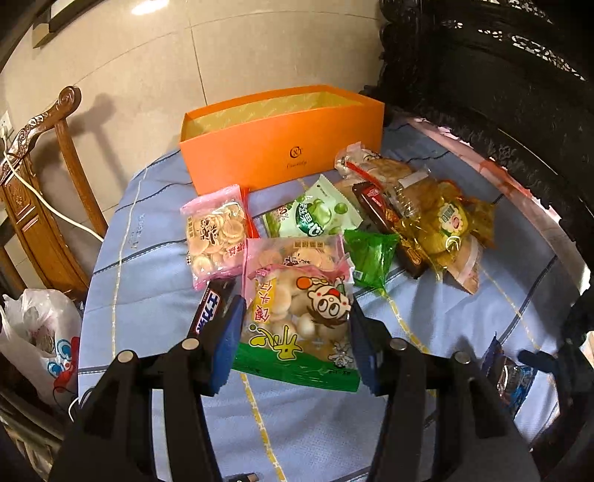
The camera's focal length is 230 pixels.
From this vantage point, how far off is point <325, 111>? 29.0 cm
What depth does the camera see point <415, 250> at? 22.3 cm
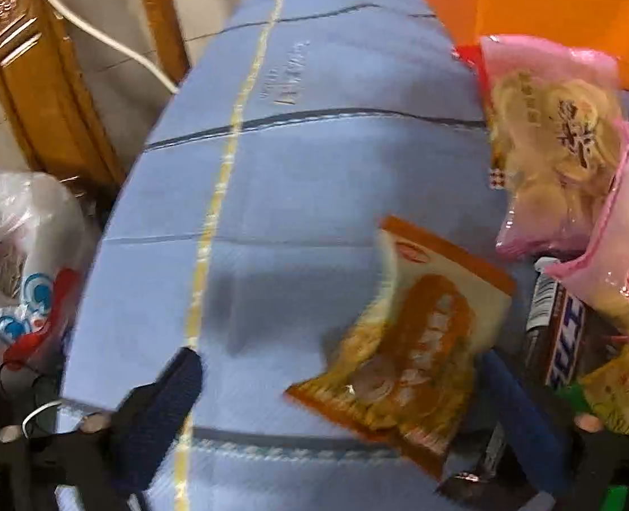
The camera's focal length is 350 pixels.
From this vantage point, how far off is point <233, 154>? 18.3 cm
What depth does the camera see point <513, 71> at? 12.2 cm
